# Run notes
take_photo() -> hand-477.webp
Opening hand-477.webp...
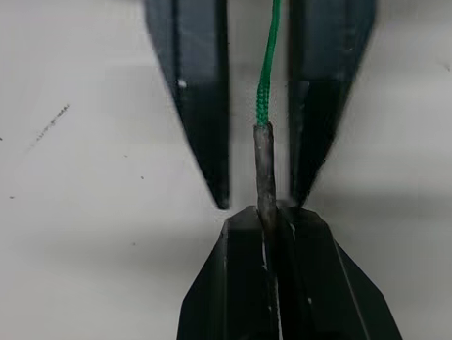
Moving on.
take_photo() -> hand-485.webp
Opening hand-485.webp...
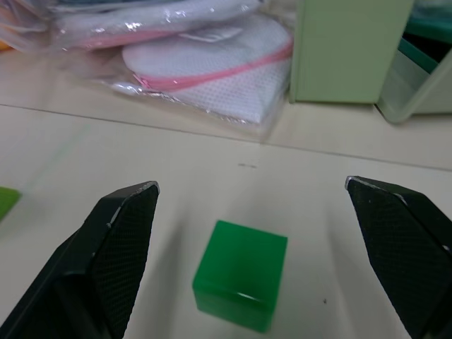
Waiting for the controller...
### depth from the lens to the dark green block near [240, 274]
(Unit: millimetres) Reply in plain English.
I'd say 96mm.

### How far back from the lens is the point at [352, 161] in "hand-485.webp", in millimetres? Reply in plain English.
The point at [352, 161] in "hand-485.webp" sits about 180mm away.

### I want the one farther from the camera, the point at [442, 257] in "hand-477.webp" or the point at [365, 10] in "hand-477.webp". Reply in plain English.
That would be the point at [442, 257] in "hand-477.webp".

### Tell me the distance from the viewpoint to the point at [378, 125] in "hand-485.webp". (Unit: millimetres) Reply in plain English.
About 207mm.

